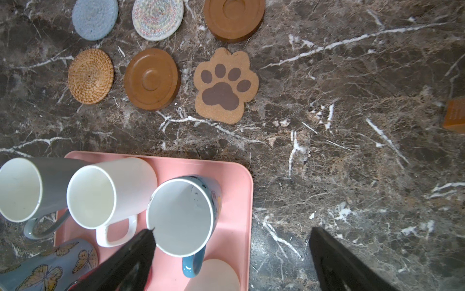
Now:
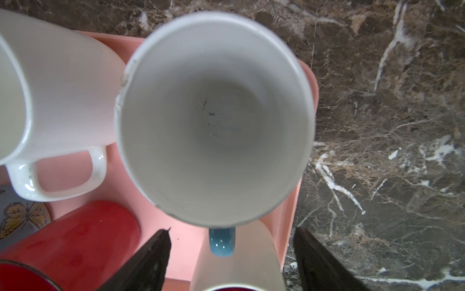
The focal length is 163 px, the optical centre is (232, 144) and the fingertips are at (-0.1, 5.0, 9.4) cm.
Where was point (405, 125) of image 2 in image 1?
[314, 196]
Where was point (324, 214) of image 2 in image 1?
[275, 261]
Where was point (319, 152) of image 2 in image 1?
[263, 214]
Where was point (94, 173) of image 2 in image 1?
[129, 230]
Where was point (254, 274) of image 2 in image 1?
out of view
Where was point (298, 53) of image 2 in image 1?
[242, 158]
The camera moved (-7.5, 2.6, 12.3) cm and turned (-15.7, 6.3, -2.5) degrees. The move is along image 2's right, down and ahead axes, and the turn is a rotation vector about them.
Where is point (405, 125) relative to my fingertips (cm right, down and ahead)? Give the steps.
Same point in image 1: (314, 196)
Lens distortion: small
Corrected for the turn = (314, 196) rotated by (15.7, -6.3, 2.5) degrees = (288, 151)
Disparity in x = 288 − 405 = -117 px
Pixels from centre = 288 − 232 = 56 px
Depth = (focal length × move right − pixels from centre × move ahead) / disparity = (163 × (-7.5) − 56 × 12.3) / (-117) = (-1222.5 − 688.8) / (-117) = -1911.3 / (-117) = 16.3 cm
Right of the camera = (x − centre x) × depth / focal length = (405 − 232) × 16.3 / 163 = 17.3 cm
Down from the camera = (y − centre y) × depth / focal length = (125 − 144) × 16.3 / 163 = -1.9 cm
Offset = (right, down, depth) − fingertips = (17.3, -1.9, 16.3) − (-0.1, 5.0, 9.4) = (17.4, -6.9, 6.9) cm
Would closing now pinch that exact spot? no
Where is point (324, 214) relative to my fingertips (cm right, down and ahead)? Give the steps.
Same point in image 1: (275, 261)
Lens distortion: small
Corrected for the turn = (275, 261) rotated by (15.7, -6.3, 2.5) degrees = (248, 203)
Disparity in x = 248 − 324 = -76 px
Pixels from centre = 248 − 232 = 16 px
Depth = (focal length × move right − pixels from centre × move ahead) / disparity = (163 × (-7.5) − 16 × 12.3) / (-76) = (-1222.5 − 196.8) / (-76) = -1419.3 / (-76) = 18.7 cm
Right of the camera ≈ 10.6 cm
Down from the camera ≈ 7.6 cm
Offset = (right, down, depth) − fingertips = (10.6, 7.6, 18.7) − (-0.1, 5.0, 9.4) = (10.7, 2.6, 9.3) cm
Would closing now pinch that exact spot? no
